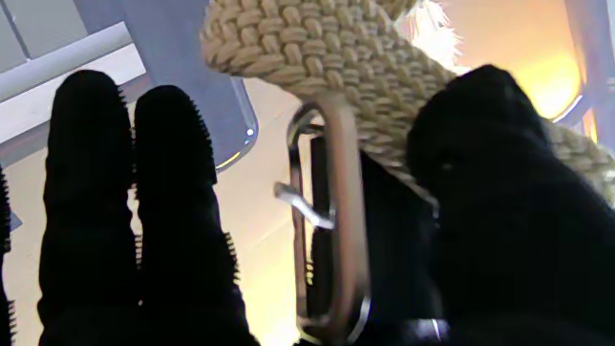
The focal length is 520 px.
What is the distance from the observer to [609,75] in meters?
1.034

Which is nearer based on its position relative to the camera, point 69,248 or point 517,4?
point 69,248

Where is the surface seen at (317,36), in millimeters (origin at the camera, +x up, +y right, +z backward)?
(25, 1, -95)

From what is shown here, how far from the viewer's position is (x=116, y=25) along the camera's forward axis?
38.2cm

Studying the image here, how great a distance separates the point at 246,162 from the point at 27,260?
210mm

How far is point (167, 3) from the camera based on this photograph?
0.411 metres

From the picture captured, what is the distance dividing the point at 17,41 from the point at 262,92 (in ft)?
0.737

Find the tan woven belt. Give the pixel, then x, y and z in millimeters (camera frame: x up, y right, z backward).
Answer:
[306, 21], at (27, -1, -95)

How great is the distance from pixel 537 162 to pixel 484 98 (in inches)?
0.52

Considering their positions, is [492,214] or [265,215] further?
[265,215]

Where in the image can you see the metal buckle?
[330, 232]

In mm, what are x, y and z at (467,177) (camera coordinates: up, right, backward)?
(0, 21, -79)

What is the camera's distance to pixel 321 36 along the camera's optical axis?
0.311 ft

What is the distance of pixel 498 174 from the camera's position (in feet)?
0.250

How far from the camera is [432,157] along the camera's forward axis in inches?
3.33

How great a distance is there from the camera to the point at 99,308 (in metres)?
0.090

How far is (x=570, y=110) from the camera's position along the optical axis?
94.4 cm

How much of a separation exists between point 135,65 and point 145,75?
1.2cm

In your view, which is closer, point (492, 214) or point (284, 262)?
point (492, 214)
